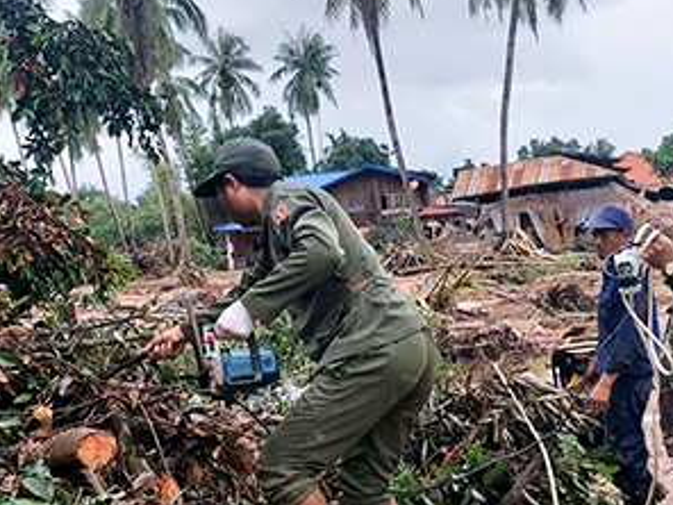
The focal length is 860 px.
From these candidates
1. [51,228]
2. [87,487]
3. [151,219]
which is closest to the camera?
[87,487]

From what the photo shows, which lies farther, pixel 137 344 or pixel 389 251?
pixel 389 251

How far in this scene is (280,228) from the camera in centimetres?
310

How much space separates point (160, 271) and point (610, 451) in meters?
25.7

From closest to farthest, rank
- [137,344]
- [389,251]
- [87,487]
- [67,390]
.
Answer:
[87,487] → [67,390] → [137,344] → [389,251]

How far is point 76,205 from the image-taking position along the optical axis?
5857 millimetres

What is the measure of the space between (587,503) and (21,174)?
4.11 m

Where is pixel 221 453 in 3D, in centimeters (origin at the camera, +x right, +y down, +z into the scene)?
(-47, 82, 349)

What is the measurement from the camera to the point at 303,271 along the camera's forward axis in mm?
2953

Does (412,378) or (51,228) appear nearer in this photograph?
(412,378)

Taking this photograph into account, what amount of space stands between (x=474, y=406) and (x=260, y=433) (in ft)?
3.75

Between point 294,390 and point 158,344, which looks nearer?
point 158,344

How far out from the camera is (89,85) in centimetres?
640

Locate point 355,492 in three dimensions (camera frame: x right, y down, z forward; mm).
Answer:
(70, 867, 3092)

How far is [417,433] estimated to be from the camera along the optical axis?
4.12m

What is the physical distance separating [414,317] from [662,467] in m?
3.65

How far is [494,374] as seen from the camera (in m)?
4.33

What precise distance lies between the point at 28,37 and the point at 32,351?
3.32 meters

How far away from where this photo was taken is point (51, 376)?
3.67 metres

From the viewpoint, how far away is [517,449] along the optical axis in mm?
4008

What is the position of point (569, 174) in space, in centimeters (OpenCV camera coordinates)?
(832, -280, 3062)

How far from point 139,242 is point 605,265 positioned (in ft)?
123

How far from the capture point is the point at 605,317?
186 inches
